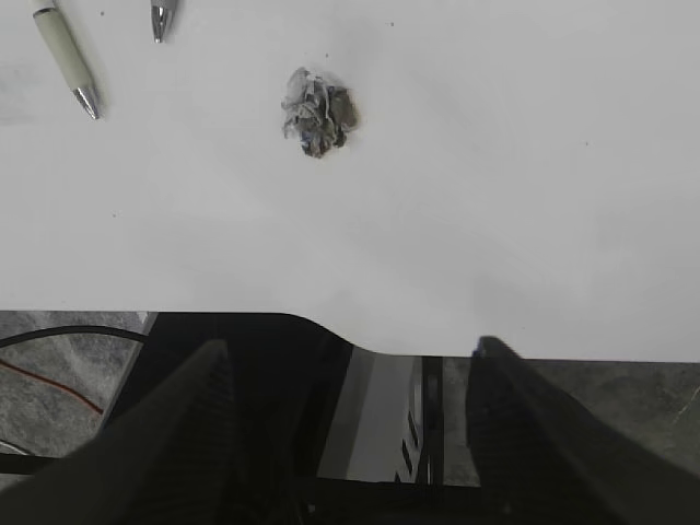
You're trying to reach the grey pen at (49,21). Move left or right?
left
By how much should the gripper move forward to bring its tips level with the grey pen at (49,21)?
19.1 centimetres
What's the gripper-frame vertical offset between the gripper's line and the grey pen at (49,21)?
up: 6.2 centimetres
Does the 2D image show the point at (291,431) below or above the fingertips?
below
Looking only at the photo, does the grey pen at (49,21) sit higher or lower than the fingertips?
higher
